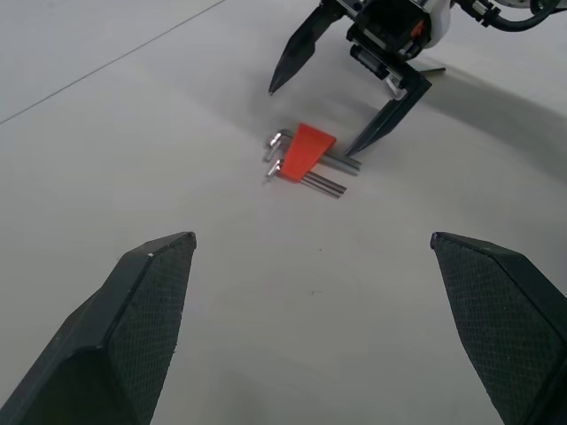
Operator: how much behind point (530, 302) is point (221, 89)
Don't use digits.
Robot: twenty-one centimetres
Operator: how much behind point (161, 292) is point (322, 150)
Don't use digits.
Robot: seventeen centimetres
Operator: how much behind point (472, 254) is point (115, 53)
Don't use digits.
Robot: twenty-one centimetres
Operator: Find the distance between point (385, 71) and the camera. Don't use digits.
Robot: twenty-five centimetres
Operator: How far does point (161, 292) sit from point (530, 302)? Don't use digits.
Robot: seven centimetres
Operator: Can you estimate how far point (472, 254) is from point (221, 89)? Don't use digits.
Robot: twenty-four centimetres
